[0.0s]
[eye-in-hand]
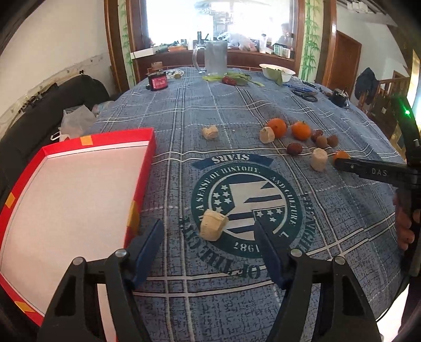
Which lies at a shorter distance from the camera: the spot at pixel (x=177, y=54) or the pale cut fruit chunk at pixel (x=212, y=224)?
the pale cut fruit chunk at pixel (x=212, y=224)
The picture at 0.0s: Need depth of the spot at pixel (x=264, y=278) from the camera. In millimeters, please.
108 millimetres
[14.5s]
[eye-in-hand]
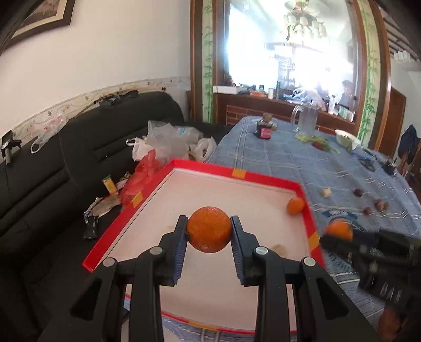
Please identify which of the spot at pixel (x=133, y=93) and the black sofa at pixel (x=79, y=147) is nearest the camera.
the black sofa at pixel (x=79, y=147)
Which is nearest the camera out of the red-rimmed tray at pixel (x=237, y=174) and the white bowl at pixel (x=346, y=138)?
the red-rimmed tray
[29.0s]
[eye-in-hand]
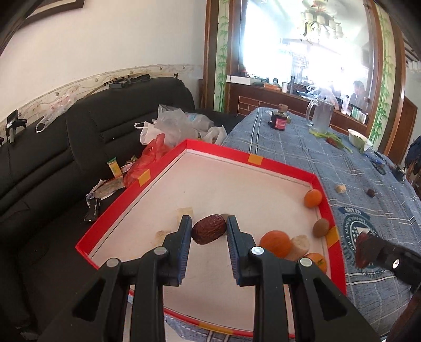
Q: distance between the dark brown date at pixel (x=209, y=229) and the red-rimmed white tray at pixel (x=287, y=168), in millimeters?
218 millimetres
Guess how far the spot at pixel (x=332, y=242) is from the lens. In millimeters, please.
149 millimetres
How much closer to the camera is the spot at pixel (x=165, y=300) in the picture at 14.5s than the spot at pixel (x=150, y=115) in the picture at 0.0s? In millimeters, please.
177 millimetres
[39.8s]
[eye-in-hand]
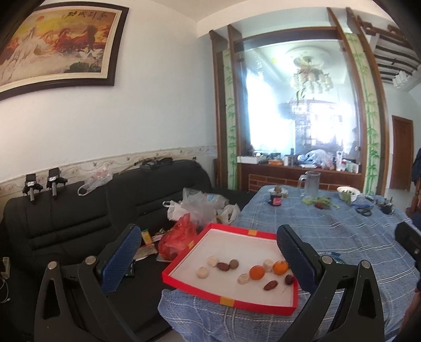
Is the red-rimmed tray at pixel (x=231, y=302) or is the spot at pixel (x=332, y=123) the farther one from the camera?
the spot at pixel (x=332, y=123)
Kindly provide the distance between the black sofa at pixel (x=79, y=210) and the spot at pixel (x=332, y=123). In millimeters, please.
1994 millimetres
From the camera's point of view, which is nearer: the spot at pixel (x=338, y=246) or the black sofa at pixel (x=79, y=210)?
the spot at pixel (x=338, y=246)
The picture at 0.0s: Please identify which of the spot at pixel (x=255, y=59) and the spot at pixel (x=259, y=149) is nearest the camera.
the spot at pixel (x=259, y=149)
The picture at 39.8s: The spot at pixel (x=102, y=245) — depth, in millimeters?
744 millimetres
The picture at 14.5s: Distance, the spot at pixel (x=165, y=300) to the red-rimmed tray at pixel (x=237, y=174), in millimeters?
246 millimetres
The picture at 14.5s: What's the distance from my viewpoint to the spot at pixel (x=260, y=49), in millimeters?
1028 millimetres
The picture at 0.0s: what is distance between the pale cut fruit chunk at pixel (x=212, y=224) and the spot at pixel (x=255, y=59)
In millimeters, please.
1089 millimetres
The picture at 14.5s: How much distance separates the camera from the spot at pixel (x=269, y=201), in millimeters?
271 millimetres
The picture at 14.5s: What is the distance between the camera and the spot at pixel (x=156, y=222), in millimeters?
214 millimetres
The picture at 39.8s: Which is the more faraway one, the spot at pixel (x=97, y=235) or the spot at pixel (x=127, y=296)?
the spot at pixel (x=97, y=235)
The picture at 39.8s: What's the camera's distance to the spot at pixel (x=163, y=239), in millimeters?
801 millimetres
